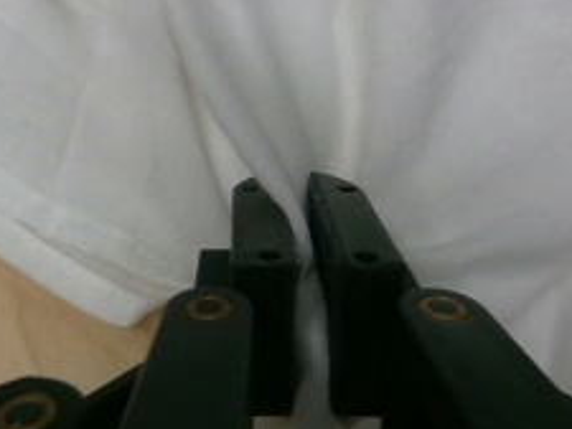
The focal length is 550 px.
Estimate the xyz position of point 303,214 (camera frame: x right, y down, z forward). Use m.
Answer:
(0.003, 0.000, 0.098)

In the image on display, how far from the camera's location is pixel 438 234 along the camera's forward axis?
4.77 inches

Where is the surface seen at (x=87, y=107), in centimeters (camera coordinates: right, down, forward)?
(-4.7, -2.5, 12.7)

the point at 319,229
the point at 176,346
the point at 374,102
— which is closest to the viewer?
the point at 176,346

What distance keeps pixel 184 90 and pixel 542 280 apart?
89 mm

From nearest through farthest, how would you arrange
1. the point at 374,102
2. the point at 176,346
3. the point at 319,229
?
the point at 176,346
the point at 319,229
the point at 374,102

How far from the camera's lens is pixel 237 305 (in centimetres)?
7.0

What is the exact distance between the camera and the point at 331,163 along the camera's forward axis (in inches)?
4.84

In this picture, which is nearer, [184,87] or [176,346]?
[176,346]

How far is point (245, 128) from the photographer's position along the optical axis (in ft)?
0.354

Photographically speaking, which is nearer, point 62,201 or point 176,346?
point 176,346

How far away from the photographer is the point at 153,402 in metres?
0.056

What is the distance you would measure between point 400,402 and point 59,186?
86mm

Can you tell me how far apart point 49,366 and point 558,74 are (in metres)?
0.143

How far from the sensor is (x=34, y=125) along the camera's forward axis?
127mm

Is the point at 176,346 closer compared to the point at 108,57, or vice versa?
the point at 176,346

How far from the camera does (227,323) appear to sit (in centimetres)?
6.7

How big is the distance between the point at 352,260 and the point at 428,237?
0.162 feet

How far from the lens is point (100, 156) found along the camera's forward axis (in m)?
0.123

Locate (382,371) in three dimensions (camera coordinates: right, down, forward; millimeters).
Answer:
(13, 22, 79)

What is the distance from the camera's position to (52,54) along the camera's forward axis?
0.437ft

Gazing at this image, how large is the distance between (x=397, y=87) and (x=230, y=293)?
0.074 m
